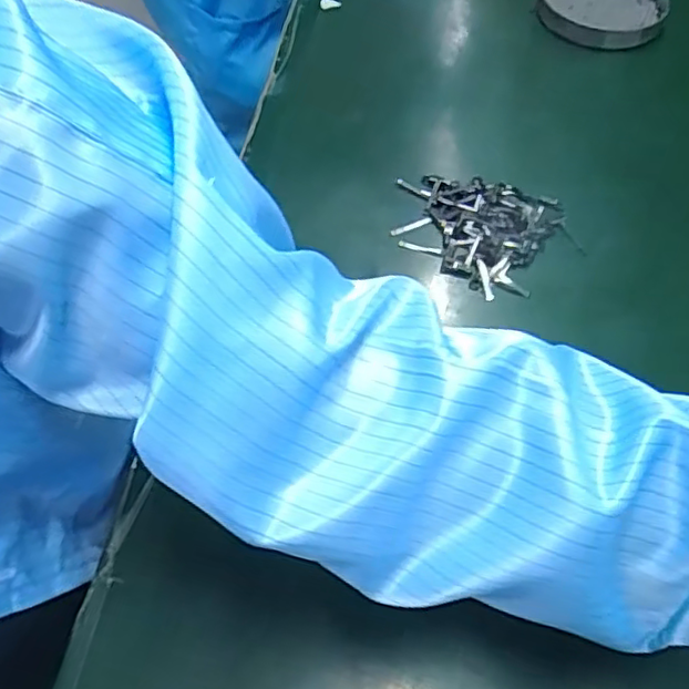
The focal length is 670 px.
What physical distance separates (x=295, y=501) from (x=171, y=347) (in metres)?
0.062

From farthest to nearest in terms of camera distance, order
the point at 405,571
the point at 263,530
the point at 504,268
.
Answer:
the point at 504,268
the point at 405,571
the point at 263,530

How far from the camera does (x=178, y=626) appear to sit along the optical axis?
316 mm

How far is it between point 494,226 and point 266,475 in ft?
0.951

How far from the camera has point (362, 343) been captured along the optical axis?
221 mm

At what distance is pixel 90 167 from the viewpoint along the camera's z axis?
0.558 ft

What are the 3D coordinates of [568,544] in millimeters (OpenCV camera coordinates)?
(68, 60, 205)

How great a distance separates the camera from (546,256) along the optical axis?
434mm

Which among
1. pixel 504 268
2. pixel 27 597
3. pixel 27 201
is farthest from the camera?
pixel 504 268

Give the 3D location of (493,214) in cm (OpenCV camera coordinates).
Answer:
(10.1, -8.8, 44.2)

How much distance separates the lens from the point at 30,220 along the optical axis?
0.165 metres

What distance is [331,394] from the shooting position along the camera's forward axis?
0.699ft

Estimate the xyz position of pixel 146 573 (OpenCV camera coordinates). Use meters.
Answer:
(-0.091, 0.105, 0.330)

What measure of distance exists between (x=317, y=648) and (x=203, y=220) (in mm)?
209

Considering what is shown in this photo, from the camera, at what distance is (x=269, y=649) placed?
12.18 inches

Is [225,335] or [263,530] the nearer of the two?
[225,335]

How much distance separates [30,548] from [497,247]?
11.85 inches

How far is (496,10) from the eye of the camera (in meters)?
0.624

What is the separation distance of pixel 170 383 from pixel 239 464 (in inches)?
1.21

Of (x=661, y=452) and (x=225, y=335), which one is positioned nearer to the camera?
(x=225, y=335)

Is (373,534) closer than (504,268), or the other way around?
(373,534)

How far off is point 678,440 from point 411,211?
11.26 inches

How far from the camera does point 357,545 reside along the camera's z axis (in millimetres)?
211
